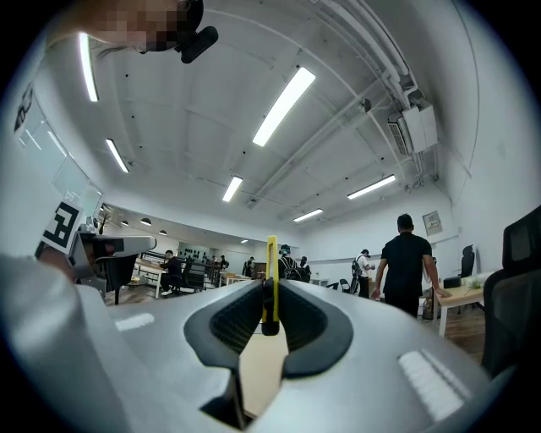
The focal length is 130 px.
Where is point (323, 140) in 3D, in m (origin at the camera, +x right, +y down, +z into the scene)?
(1.078, -1.552, 2.312)

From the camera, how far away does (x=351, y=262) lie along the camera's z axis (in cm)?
400.4

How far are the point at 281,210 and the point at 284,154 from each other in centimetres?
274.5

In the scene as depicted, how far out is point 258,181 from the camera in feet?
13.041

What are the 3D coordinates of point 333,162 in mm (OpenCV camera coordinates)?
(1542, -1312, 2845)

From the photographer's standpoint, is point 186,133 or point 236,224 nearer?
point 186,133

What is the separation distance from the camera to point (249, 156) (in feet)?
10.117

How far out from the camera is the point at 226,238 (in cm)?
610.6

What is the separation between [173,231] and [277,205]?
18.418ft

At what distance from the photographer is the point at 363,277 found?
2.814 m

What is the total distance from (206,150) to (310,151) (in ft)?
8.543

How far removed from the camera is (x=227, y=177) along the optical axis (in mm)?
3860

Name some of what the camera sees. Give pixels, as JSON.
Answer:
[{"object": "utility knife", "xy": [270, 272]}]

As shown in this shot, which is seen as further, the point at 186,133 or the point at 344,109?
the point at 186,133

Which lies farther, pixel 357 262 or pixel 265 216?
pixel 265 216

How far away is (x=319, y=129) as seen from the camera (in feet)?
6.781

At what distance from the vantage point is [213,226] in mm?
4333

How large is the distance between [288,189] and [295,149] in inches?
57.26
